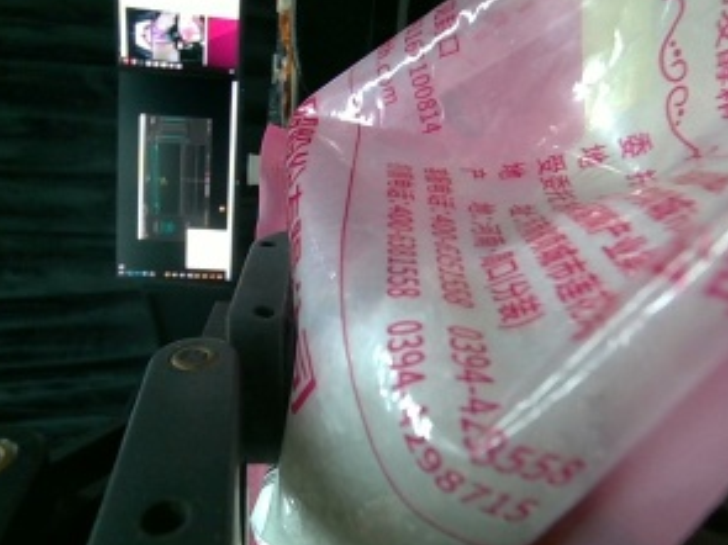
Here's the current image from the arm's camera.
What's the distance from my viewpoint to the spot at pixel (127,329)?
Around 2.1 metres.
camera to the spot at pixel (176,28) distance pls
Around 1.8 metres.
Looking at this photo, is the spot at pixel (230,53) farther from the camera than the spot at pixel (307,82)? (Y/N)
Y.
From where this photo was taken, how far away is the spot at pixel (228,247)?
Around 1.9 metres.
